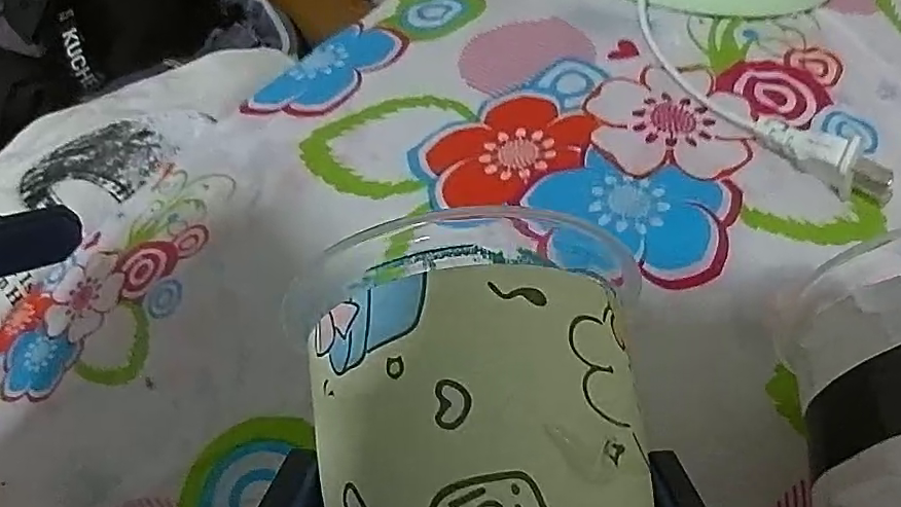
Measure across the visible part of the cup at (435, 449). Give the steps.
True span ≈ 5.4 cm
Opposite edges: (319, 460), (642, 431)
Span in pixels = √((642 - 319)² + (460 - 431)²) = 324 px
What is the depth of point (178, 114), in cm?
46.4
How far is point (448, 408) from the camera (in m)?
0.093
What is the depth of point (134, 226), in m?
0.241
